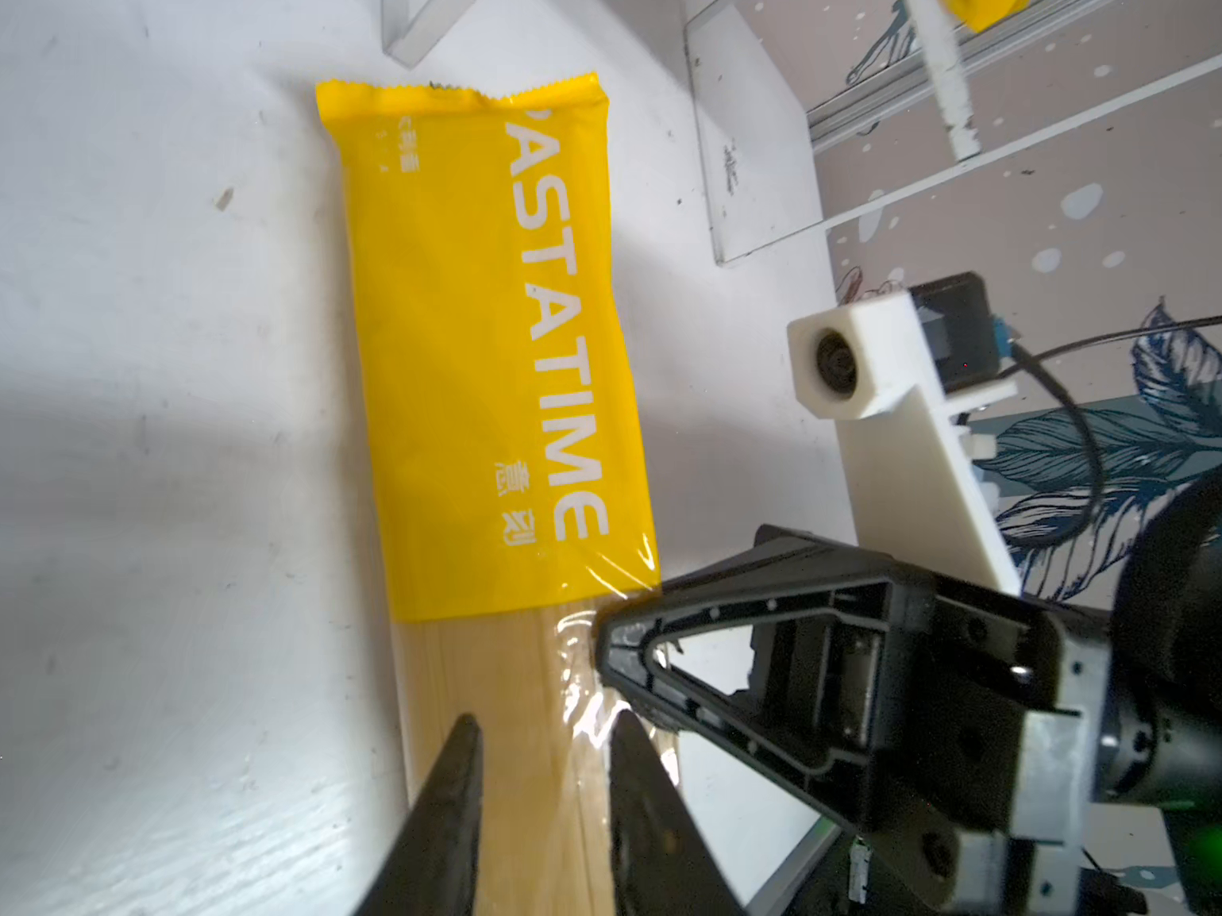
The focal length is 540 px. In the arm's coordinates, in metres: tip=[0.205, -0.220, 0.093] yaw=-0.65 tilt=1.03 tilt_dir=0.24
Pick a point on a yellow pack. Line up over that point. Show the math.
Yellow pack: at (497, 378)
Where the gripper would land: (312, 682)
Offset right in the picture ~ 0.022 m
Offset up in the picture ~ 0.078 m
Picture right, in the arm's axes = (cos(yaw), sin(yaw)) = (cos(-0.65), sin(-0.65)) = (0.796, -0.605)
Picture up, in the arm's axes = (-sin(yaw), cos(yaw)) = (0.605, 0.796)
Move = offset right * picture right + offset up * picture up = 0.022 * (0.796, -0.605) + 0.078 * (0.605, 0.796) = (0.065, 0.049) m
Target = tip + move = (0.205, -0.220) + (0.065, 0.049) = (0.270, -0.171) m
Distance to move = sqrt(0.065**2 + 0.049**2) = 0.081 m
Lined up before moving (within 0.02 m)? 0.081 >= 0.02, so no
